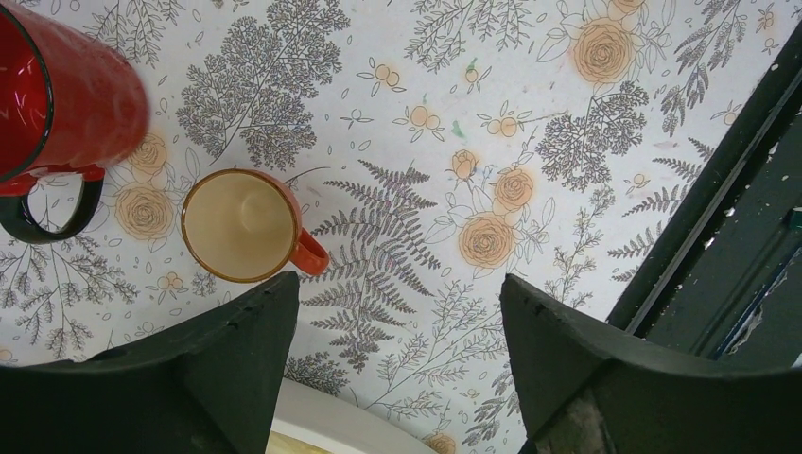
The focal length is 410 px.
<question>Figure out whether the red mug at [74, 101] lies left or right of the hand.
[1] left
[2] right</question>
<answer>1</answer>
